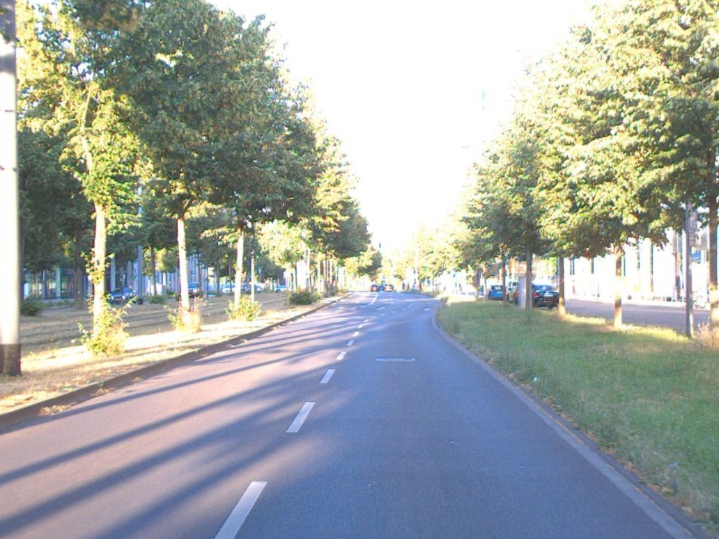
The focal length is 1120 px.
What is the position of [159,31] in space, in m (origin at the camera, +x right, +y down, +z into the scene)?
(-3.86, -4.39, 22.06)

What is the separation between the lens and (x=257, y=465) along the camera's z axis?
32.9 feet

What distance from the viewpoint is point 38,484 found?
30.1ft

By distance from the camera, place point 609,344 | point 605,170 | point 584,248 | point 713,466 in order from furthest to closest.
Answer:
point 584,248, point 609,344, point 605,170, point 713,466

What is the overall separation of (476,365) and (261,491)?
47.9ft

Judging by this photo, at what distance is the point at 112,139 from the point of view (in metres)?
22.7

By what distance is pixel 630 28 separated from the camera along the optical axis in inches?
824

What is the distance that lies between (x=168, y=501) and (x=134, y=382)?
33.0 ft

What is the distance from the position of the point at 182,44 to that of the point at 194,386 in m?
7.07

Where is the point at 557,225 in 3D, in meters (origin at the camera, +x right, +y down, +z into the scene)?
(5.52, -1.15, 31.10)

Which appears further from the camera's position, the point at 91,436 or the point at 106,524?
the point at 91,436

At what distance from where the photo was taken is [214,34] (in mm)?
22331

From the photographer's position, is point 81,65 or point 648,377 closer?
point 648,377

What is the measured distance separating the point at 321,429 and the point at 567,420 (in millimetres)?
2941

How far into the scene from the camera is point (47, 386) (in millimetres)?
16350

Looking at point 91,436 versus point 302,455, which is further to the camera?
point 91,436

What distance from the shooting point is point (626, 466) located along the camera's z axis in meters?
9.81

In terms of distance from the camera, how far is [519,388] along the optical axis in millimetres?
17410

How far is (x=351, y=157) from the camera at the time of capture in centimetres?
7121

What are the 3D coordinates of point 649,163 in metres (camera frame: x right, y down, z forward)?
(5.83, -2.04, 22.39)

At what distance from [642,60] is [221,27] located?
26.9ft

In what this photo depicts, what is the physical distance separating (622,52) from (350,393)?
8.59 metres

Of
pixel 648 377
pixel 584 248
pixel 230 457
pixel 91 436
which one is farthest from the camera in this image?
pixel 584 248
